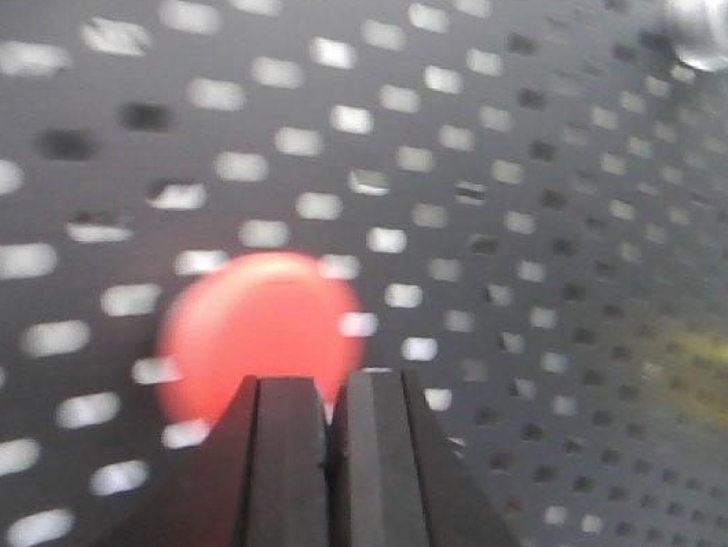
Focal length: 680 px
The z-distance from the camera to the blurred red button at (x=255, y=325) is 13.0 cm.
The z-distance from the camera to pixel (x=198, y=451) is 8.7 cm.
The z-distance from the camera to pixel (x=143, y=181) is 13.3 cm.
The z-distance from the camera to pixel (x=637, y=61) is 21.9 cm.
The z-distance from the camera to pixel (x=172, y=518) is 7.2 cm.
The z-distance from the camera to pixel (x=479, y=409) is 19.6 cm.
